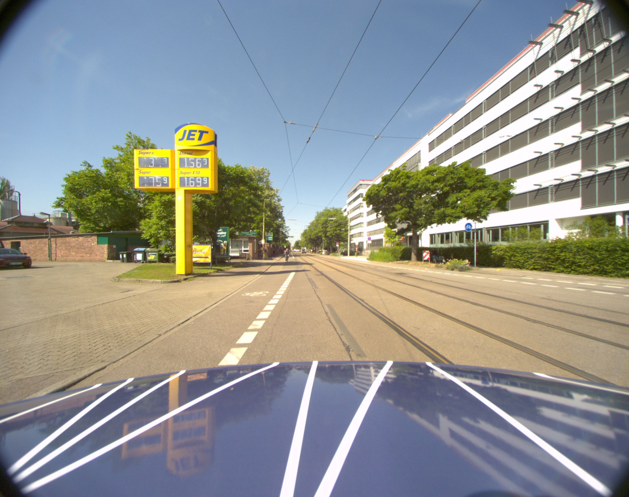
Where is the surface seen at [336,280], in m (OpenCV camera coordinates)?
(1.15, 1.57, 11.94)

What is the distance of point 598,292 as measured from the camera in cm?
811

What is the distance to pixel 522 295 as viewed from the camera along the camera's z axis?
764cm

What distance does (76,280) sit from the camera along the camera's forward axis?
11117 mm

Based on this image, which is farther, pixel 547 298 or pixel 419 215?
pixel 419 215

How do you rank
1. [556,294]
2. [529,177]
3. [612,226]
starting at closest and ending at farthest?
[556,294]
[612,226]
[529,177]

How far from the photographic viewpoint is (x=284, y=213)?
69.7 meters

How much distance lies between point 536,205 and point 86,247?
47.2 meters

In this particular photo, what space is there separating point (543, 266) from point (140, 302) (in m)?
20.5

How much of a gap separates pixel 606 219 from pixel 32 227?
6845 centimetres

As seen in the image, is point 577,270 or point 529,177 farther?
point 529,177

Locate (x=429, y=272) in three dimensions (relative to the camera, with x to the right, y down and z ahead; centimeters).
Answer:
(799, 149, 1551)

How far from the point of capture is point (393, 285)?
10.0m

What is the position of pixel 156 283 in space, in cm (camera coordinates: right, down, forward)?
(-699, 143, 970)

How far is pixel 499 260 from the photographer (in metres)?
16.5

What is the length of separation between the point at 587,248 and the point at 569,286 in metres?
4.33

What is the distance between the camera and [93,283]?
34.1 ft

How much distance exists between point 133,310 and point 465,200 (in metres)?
18.8

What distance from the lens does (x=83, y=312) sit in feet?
19.5

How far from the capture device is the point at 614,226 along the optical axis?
16.2 m

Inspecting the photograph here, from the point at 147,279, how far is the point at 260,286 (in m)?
5.45

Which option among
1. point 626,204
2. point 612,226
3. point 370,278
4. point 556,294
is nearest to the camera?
point 556,294
